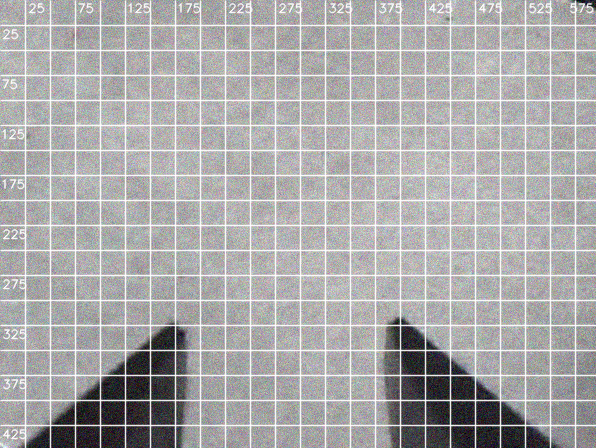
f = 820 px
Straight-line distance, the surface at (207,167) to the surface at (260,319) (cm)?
6.4
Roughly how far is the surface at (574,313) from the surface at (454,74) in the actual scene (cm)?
9.8
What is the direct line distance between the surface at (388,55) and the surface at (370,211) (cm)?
6.4
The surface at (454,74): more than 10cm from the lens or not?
Yes
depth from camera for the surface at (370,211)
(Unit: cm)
30.3
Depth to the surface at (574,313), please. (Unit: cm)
27.8
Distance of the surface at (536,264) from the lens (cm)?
28.5
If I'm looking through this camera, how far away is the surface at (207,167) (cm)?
32.2
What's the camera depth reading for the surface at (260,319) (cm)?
30.0
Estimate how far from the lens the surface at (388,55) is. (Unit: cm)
31.9
